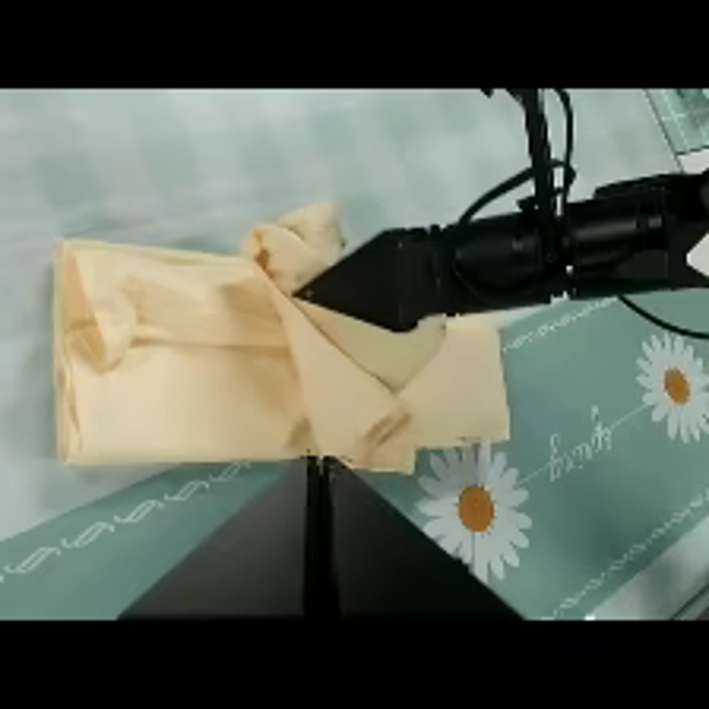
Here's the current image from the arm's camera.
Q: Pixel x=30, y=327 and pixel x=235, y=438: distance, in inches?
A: 5.9 in.
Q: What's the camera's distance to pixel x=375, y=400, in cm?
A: 51.4 cm.
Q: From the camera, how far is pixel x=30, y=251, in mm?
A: 493 mm.
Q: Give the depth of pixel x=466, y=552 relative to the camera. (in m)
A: 0.600 m.
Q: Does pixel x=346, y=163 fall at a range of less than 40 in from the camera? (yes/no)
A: Yes.
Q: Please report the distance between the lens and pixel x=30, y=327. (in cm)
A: 48.0 cm.
